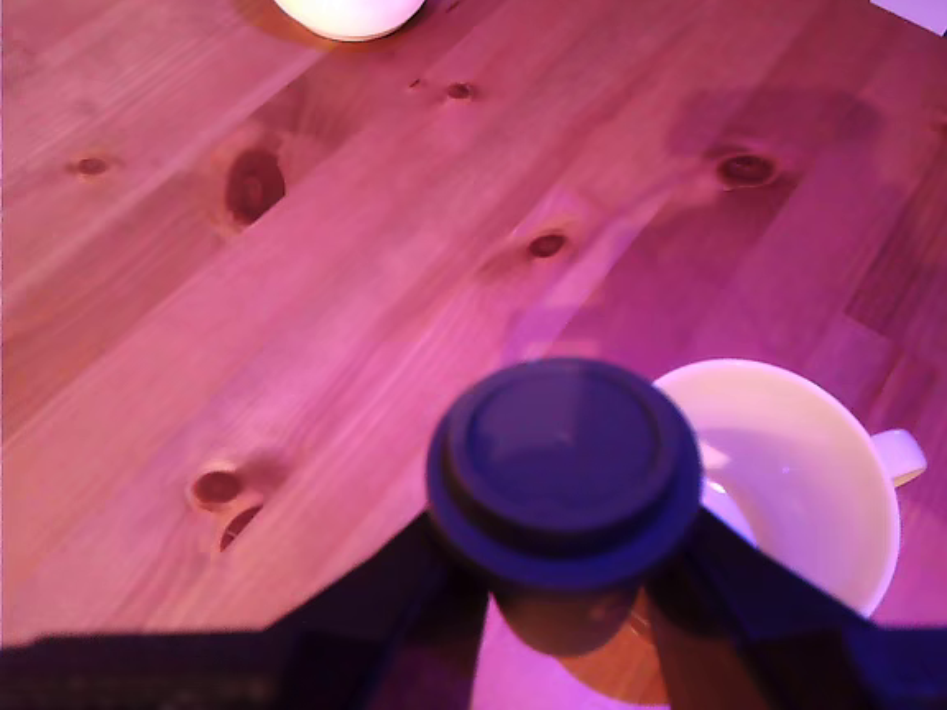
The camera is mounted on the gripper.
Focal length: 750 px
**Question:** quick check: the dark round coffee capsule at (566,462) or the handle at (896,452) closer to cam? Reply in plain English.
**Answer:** The nearer one is the dark round coffee capsule.

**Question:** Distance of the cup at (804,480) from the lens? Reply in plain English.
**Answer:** 0.231 m or so.

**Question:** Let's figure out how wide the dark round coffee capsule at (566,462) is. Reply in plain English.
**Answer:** 0.031 m, roughly.

